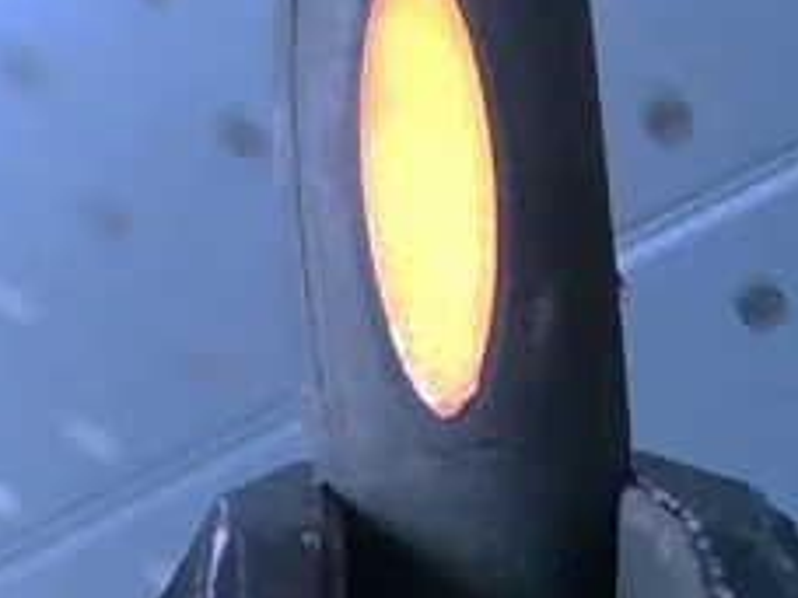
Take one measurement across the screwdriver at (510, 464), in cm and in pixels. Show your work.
Real size ≈ 2.0 cm
Edge pixels: (324, 481), (627, 454)
Apparent size = √((627 - 324)² + (481 - 454)²) = 304 px
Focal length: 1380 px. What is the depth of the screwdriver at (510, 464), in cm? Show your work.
Distance from the camera = focal length · real size / apparent size = 1380 · 2.0 / 304 = 9.1 cm
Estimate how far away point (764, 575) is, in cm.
8.1
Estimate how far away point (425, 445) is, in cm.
8.9
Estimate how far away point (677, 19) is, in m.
0.147
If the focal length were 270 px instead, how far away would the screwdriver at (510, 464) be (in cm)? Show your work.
Distance from the camera = focal length · real size / apparent size = 270 · 2.0 / 304 = 1.8 cm
